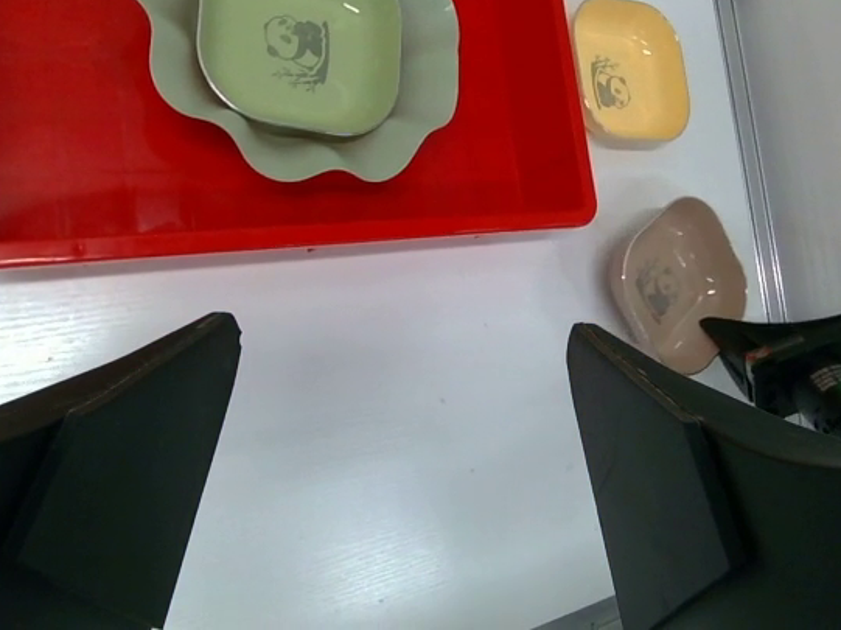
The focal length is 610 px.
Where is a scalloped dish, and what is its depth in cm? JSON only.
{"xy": [409, 86], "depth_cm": 45.8}
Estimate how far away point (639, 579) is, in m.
0.100
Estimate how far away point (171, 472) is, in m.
0.114
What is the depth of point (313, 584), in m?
0.421
